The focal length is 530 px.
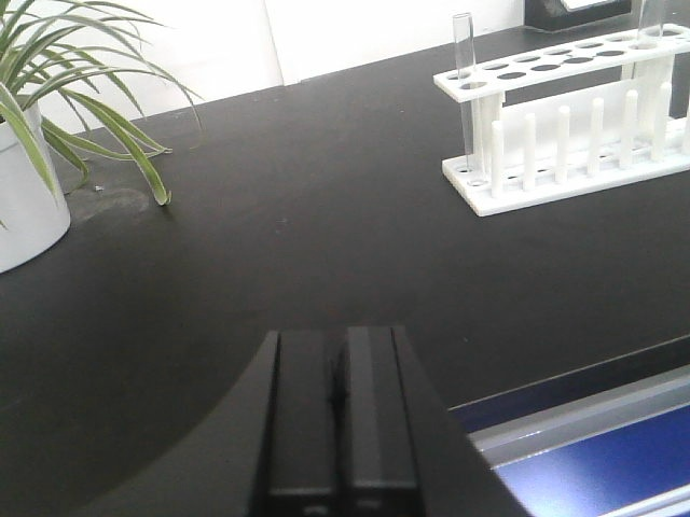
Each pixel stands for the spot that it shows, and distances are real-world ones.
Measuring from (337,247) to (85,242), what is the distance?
0.266 meters

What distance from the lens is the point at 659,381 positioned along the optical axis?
0.304 meters

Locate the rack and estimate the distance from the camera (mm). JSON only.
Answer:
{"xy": [562, 140], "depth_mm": 438}

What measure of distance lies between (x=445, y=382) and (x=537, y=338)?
6.4 cm

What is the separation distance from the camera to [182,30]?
0.850 metres

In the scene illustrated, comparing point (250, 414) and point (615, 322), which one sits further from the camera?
point (615, 322)

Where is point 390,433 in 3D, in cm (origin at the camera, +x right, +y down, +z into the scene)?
(0.9, 3.0, 8.1)

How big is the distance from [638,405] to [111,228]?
0.482 metres

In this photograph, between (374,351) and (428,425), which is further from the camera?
(374,351)

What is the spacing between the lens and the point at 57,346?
1.301 ft

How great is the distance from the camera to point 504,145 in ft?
1.506

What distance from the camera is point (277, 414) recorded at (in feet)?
0.295

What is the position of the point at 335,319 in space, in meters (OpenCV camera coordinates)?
(0.001, 0.057, 0.366)

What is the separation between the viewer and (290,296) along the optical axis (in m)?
0.397

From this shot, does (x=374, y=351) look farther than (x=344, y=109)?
No

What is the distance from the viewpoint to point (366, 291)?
15.24 inches

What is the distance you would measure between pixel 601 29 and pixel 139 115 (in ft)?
2.518

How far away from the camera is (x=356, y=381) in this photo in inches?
3.68

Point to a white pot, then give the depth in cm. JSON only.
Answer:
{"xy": [23, 194], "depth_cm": 50.0}
